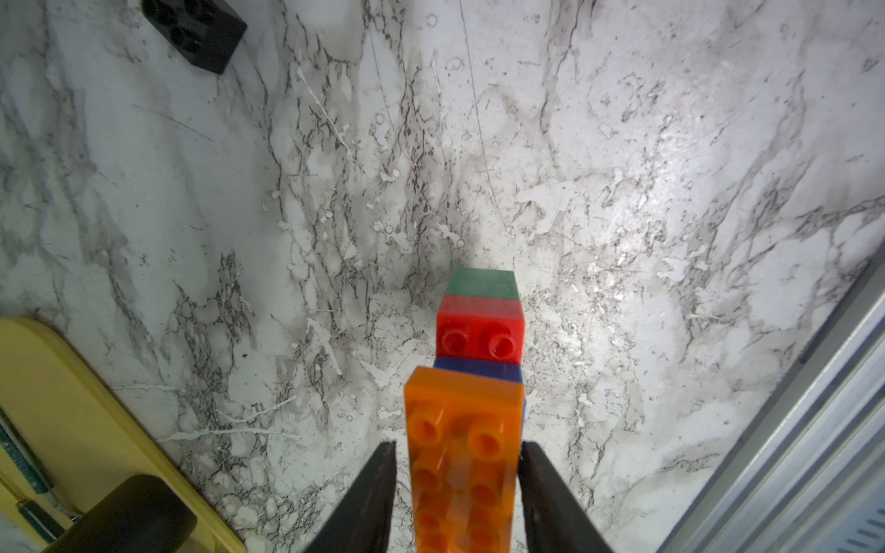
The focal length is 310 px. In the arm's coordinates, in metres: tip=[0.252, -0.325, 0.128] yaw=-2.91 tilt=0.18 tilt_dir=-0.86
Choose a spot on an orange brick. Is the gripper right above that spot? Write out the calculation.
Orange brick: pixel (462, 409)
Spot straight below the gripper: (453, 456)
Offset right in the image: about 0.004 m
Offset up in the image: about 0.024 m
Image right, in the arm's axes = (cos(yaw), sin(yaw)) = (cos(-2.91), sin(-2.91)) = (-0.973, -0.230)
Image up, in the arm's axes = (-sin(yaw), cos(yaw)) = (0.230, -0.973)
Move = offset right * image right + offset up * image up = 0.004 * (-0.973, -0.230) + 0.024 * (0.230, -0.973) = (0.002, -0.024) m
Goal = tip + move = (0.252, -0.325) + (0.002, -0.024) = (0.254, -0.349) m
Distance to move = sqrt(0.002^2 + (-0.024)^2) = 0.024 m
Lined up (within 0.02 m)? 0.024 >= 0.02, so no
